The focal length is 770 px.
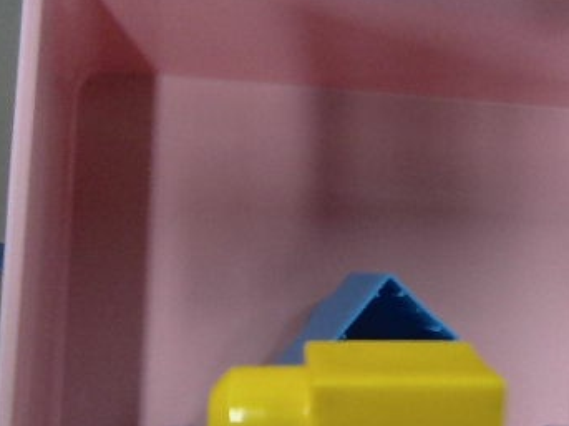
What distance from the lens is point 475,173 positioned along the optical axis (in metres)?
0.31

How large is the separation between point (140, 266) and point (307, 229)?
0.07 m

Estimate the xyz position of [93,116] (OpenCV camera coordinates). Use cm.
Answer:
(-7.0, -3.5, 28.4)

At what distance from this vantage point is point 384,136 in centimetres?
30.6

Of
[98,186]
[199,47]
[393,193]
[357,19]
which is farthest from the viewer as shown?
[393,193]

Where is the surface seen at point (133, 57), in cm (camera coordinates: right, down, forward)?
(-5.4, -5.6, 27.4)

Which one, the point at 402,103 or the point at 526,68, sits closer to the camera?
the point at 526,68

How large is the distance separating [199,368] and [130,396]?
27 millimetres

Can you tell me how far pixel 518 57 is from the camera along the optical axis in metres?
0.27

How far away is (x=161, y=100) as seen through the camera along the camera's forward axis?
289 millimetres

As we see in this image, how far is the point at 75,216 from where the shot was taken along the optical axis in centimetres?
28.3

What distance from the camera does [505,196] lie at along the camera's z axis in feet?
1.03

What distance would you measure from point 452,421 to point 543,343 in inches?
7.37

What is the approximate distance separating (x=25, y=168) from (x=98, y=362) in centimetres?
11.1

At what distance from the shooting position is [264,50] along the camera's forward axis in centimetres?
26.5

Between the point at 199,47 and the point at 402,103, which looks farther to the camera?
the point at 402,103

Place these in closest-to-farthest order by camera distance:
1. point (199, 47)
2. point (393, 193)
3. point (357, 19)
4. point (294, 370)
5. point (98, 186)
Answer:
point (294, 370) < point (357, 19) < point (199, 47) < point (98, 186) < point (393, 193)

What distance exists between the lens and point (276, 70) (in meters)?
0.28

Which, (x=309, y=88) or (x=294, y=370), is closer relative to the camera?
(x=294, y=370)

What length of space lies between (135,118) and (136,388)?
100 mm

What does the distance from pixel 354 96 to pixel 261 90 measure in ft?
0.12

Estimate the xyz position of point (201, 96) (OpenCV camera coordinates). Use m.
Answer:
(-0.031, -0.044, 0.292)

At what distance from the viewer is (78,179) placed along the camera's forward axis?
0.28 metres
